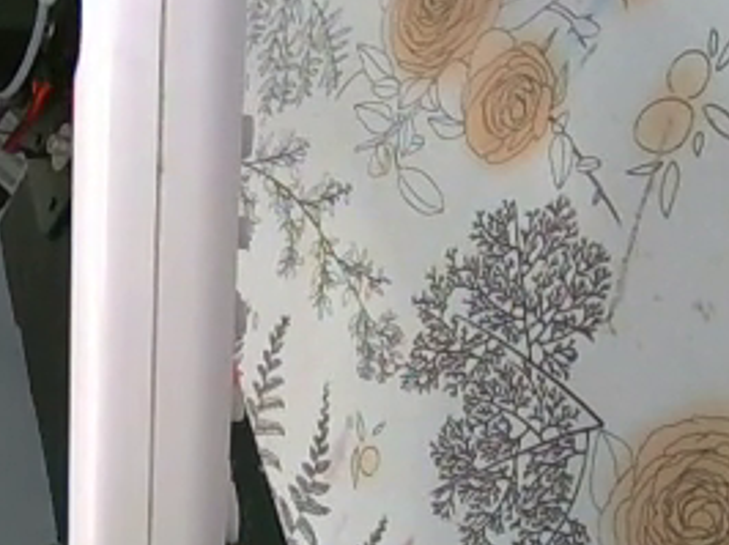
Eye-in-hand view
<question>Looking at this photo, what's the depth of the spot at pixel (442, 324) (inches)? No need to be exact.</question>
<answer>approx. 10 inches</answer>
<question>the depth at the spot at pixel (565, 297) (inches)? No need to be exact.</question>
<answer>approx. 9 inches</answer>
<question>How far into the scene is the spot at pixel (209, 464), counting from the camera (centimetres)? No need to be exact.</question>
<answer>approx. 11 centimetres</answer>
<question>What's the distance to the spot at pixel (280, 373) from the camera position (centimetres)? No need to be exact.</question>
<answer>approx. 31 centimetres</answer>
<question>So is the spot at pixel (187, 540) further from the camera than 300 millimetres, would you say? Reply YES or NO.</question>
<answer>NO</answer>
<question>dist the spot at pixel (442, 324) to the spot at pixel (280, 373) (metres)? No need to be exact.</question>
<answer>approx. 0.06 metres</answer>
